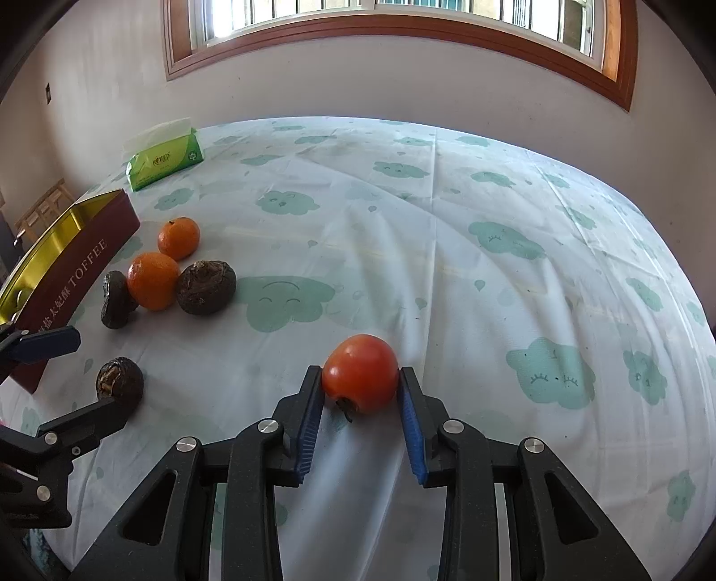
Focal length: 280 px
Assess if the point at (357, 209) is at a larger distance from the camera than the point at (551, 320). True or false?
Answer:
true
Could you estimate how far the point at (155, 163) is from the camera? Tell me briefly.
Answer:
The point at (155, 163) has a depth from the camera of 11.8in.
Depth check: is the point at (479, 434) in front of the point at (247, 247) from the camera's point of view? True or false?
Answer:
true
Is the gap between the camera and the point at (386, 196) smaller than 23in? True or false?
Answer:
true
